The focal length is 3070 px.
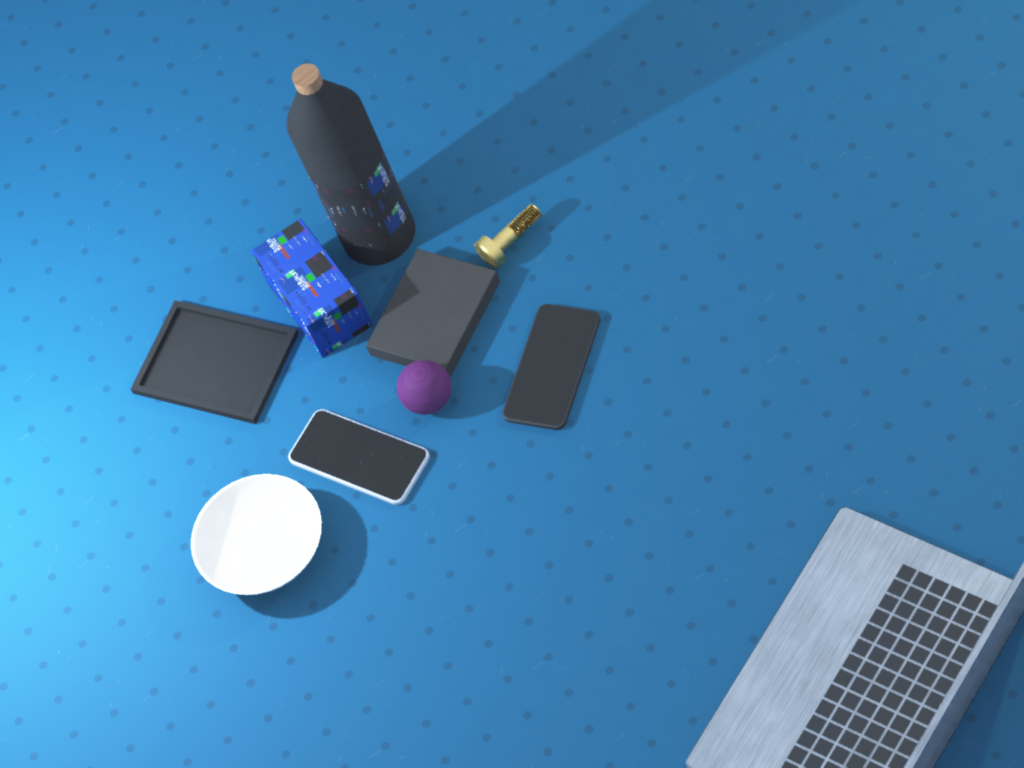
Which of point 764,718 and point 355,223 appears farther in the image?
point 355,223

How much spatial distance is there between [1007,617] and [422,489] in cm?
70.5

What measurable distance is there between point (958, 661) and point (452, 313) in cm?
71.7

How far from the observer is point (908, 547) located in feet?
10.445

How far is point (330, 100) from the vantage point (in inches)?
130.54

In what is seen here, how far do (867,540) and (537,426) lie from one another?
40.0 cm

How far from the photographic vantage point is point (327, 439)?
341.4cm

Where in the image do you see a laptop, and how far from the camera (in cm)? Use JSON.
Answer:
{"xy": [865, 656], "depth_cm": 313.1}

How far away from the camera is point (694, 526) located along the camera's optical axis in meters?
3.265

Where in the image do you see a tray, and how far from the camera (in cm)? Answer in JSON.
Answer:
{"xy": [215, 361], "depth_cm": 350.8}

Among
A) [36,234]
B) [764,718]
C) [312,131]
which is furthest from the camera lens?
[36,234]

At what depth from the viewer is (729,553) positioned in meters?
3.240

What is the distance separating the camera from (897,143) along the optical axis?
11.351ft

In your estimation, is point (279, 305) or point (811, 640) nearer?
point (811, 640)

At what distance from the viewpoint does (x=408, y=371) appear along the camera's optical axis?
132.93 inches

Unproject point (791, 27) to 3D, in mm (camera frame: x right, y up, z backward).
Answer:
(326, 415, -3576)

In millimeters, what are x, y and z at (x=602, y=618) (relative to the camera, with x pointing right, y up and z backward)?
(95, -247, -3233)

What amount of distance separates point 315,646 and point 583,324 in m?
0.470

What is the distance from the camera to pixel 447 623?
3271 millimetres
